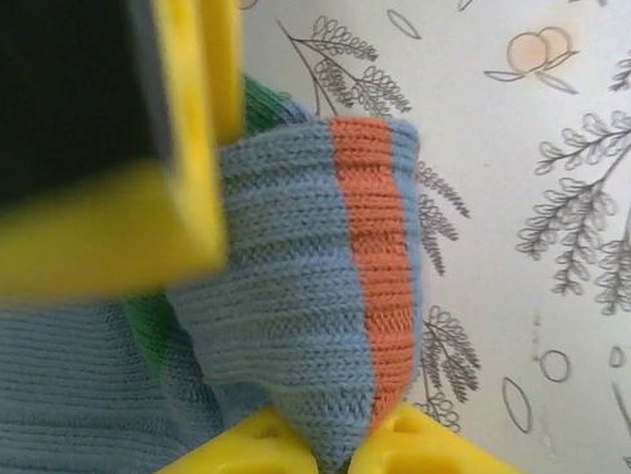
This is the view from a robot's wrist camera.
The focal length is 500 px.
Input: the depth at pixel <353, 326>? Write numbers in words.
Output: Seven centimetres.
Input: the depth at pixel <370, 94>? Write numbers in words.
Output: Twelve centimetres.
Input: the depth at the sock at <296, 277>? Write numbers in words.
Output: Seven centimetres.
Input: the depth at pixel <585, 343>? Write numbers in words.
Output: Ten centimetres.
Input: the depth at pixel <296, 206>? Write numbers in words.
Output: Seven centimetres.
